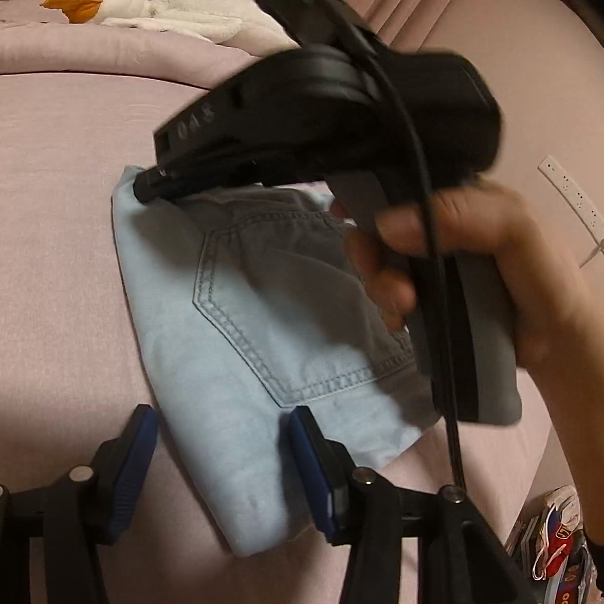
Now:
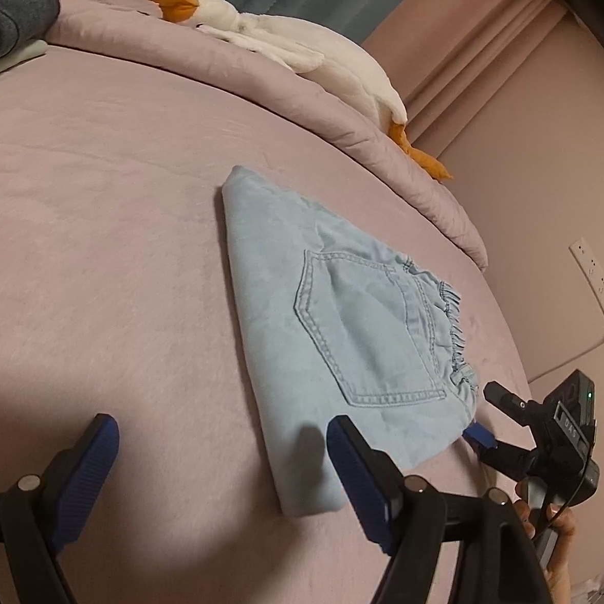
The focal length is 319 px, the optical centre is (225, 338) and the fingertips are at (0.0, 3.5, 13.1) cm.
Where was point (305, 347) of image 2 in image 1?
[214, 346]
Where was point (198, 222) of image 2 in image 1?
[96, 223]
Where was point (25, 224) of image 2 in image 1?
out of view
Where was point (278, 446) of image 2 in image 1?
[201, 476]
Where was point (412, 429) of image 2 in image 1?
[380, 412]
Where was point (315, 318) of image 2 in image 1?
[223, 307]
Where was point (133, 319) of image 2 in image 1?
[19, 356]
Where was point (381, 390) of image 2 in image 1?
[329, 373]
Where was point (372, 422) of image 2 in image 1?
[323, 415]
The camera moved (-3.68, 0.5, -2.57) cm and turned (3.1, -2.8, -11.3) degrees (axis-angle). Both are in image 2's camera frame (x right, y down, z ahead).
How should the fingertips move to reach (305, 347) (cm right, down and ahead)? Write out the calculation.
Match in image 1: (214, 346)
Lens distortion: small
Without the rotation = (214, 346) rotated by (-3.1, 2.8, 11.3) degrees = (226, 362)
Disparity in x = 226 − 305 = -79 px
Pixels from centre = 226 − 225 = 1 px
Depth = (focal length × move right − pixels from centre × move ahead) ÷ disparity = (319 × (-3.68) − 1 × (-2.57)) ÷ (-79) = (-1173.92 − (-2.57)) ÷ (-79) = -1171.35 ÷ (-79) = 14.8 cm
Right of the camera = (x − centre x) × depth ÷ focal length = (305 − 225) × 14.8 ÷ 319 = 3.7 cm
Down from the camera = (y − centre y) × depth ÷ focal length = (347 − 338) × 14.8 ÷ 319 = 0.4 cm
From the fingertips = (right, down, depth) − fingertips = (3.7, 0.4, 14.8) − (0.0, 3.5, 13.1) = (3.7, -3.1, 1.7) cm
Between the fingers? no
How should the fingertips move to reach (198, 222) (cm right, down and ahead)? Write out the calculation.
Match in image 1: (96, 223)
Lens distortion: too large to triangulate
Estimated depth ≈ 19.1 cm
Right of the camera ≈ -1.7 cm
Down from the camera ≈ -7.3 cm
From the fingertips = (right, down, depth) − fingertips = (-1.7, -7.3, 19.1) − (0.0, 3.5, 13.1) = (-1.7, -10.8, 6.0) cm
Between the fingers? no
